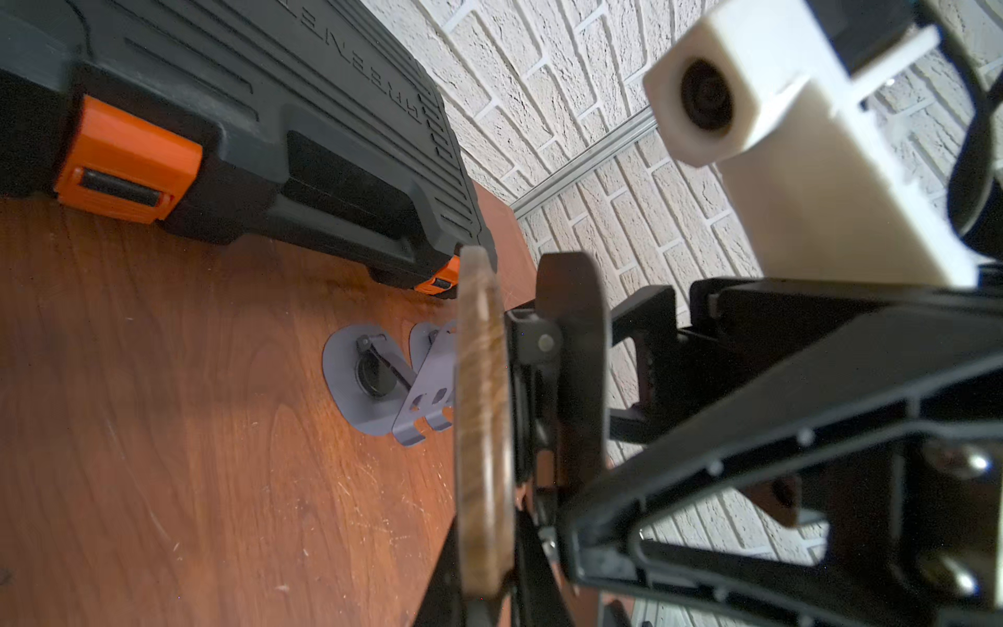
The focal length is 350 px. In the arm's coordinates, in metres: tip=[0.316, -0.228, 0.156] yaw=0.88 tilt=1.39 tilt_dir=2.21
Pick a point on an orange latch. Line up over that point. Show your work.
Orange latch: pixel (130, 168)
Where the gripper would land: (229, 598)
Error right in the image ~ -0.127 m
Error up in the image ~ 0.113 m
Image right, in the arm's axes = (cos(yaw), sin(yaw)) = (cos(0.88), sin(0.88)) = (0.637, 0.771)
Image up, in the arm's axes = (-sin(yaw), cos(yaw)) = (-0.771, 0.637)
Move = error right * image right + error up * image up = -0.127 * (0.637, 0.771) + 0.113 * (-0.771, 0.637) = (-0.168, -0.026) m
Target = tip + move = (0.316, -0.228) + (-0.168, -0.026) = (0.148, -0.254) m
Length of the move = sqrt((-0.168)**2 + (-0.026)**2) = 0.170 m
Lined up before moving (within 0.02 m)? 0.170 >= 0.02, so no
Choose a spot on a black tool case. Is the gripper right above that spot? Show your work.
Black tool case: pixel (304, 101)
Where the gripper would land: (229, 598)
Error right in the image ~ -0.105 m (as if seen from straight overhead; perspective puts the point's pixel right of the landing spot)
Error up in the image ~ 0.209 m
Image right, in the arm's axes = (cos(yaw), sin(yaw)) = (cos(0.88), sin(0.88)) = (0.637, 0.771)
Image up, in the arm's axes = (-sin(yaw), cos(yaw)) = (-0.771, 0.637)
Move = error right * image right + error up * image up = -0.105 * (0.637, 0.771) + 0.209 * (-0.771, 0.637) = (-0.228, 0.052) m
Target = tip + move = (0.316, -0.228) + (-0.228, 0.052) = (0.088, -0.176) m
Length of the move = sqrt((-0.228)**2 + 0.052**2) = 0.234 m
Lined up (within 0.02 m)? 0.234 >= 0.02, so no
